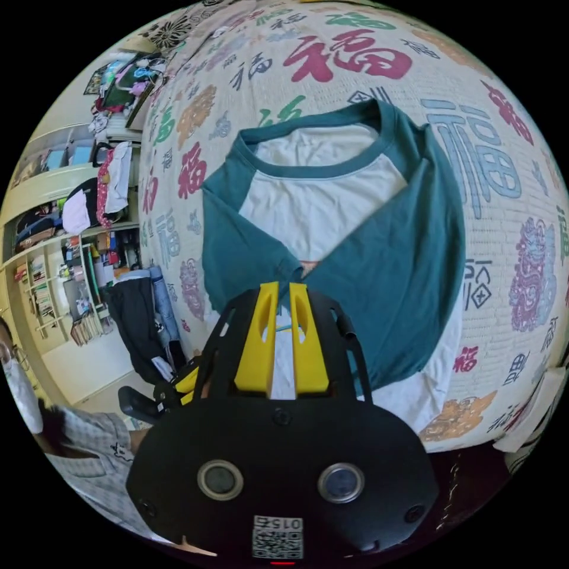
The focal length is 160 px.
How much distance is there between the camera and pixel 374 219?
122mm

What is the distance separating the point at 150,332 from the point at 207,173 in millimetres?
352

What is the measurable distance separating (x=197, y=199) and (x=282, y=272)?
19.7cm

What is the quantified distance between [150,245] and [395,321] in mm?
572

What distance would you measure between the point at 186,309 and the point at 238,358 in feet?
1.105

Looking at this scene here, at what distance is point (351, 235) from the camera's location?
13.6 centimetres

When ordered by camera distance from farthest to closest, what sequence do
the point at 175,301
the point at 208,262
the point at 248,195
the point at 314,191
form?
the point at 175,301, the point at 208,262, the point at 248,195, the point at 314,191

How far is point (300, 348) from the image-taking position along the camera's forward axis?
0.072m

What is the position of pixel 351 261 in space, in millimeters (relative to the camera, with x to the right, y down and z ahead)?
(61, -26, 142)

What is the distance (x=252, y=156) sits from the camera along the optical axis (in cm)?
15.5

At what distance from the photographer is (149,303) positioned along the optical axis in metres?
0.307

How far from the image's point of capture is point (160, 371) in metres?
0.349

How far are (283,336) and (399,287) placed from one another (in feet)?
0.480

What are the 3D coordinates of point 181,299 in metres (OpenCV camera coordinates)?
(-0.239, 0.021, 0.339)

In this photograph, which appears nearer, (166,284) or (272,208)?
(272,208)

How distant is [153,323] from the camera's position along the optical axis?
12.29 inches

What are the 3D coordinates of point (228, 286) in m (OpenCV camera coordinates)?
(-0.081, -0.005, 0.232)

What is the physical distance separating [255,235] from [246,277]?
0.181 feet

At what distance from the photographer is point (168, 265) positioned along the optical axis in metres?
0.334

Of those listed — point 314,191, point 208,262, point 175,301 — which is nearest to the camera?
point 314,191

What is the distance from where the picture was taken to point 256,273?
0.198 meters

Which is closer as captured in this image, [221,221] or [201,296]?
[221,221]

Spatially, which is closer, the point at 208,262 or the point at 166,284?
the point at 208,262
